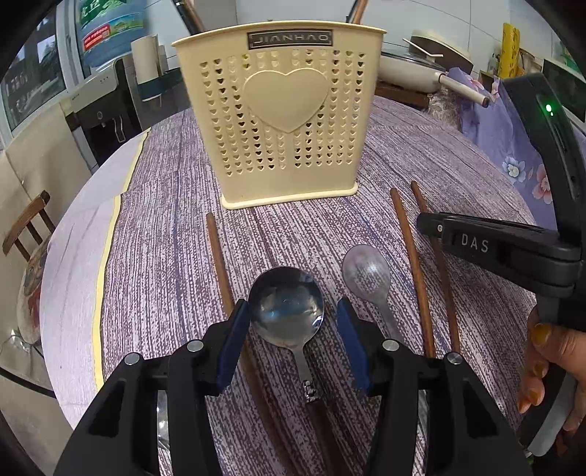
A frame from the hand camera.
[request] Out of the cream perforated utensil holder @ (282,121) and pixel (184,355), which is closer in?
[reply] pixel (184,355)
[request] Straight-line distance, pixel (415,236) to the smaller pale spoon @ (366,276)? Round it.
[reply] 7cm
